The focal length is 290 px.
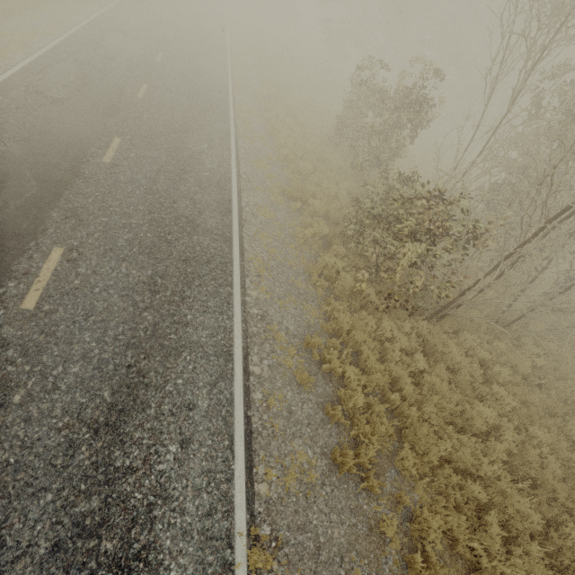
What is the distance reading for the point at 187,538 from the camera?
3.82 metres

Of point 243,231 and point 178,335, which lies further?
point 243,231

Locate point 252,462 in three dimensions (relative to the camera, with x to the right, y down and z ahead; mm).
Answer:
(-578, 2918, 4801)

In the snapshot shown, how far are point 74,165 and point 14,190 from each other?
5.25 feet

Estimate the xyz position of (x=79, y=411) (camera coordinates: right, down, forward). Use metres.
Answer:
(-3.06, 1.82, 4.23)

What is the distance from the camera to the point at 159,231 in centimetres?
707

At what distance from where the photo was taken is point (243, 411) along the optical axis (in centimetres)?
517

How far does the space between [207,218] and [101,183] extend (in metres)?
2.70

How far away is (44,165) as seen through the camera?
7.09 meters

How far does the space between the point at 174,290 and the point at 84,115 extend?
737cm

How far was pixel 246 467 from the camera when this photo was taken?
4.64 metres

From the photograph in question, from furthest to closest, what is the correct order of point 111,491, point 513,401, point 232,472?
point 513,401 > point 232,472 > point 111,491

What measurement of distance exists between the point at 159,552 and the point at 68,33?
19.2m

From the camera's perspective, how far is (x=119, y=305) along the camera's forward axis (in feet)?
18.0

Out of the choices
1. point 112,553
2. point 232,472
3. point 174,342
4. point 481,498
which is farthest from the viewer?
point 481,498

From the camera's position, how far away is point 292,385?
5980 mm

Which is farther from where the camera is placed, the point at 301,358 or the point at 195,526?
the point at 301,358

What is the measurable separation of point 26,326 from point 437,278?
882cm

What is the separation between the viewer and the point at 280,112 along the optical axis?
609 inches

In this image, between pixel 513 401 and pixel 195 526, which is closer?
pixel 195 526

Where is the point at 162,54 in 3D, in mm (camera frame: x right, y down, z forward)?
(-6525, -12139, 14969)

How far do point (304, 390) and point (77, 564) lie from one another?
4.00 metres

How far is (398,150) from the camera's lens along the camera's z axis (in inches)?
491
